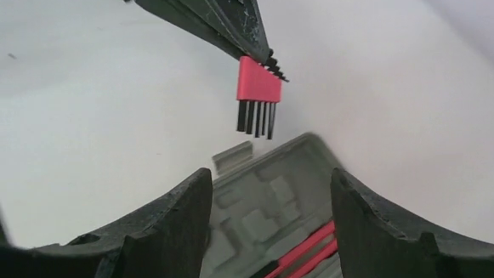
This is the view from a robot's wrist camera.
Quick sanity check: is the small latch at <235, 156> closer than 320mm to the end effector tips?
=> yes
